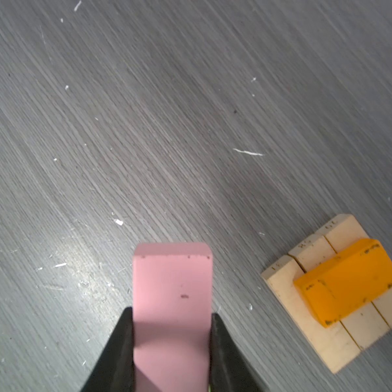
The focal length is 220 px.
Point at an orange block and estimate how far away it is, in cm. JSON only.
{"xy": [347, 285], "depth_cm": 14.1}
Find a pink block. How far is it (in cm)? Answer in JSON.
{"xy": [172, 291], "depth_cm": 7.8}
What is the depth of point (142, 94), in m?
0.182
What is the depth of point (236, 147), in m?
0.176
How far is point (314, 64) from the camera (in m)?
0.177
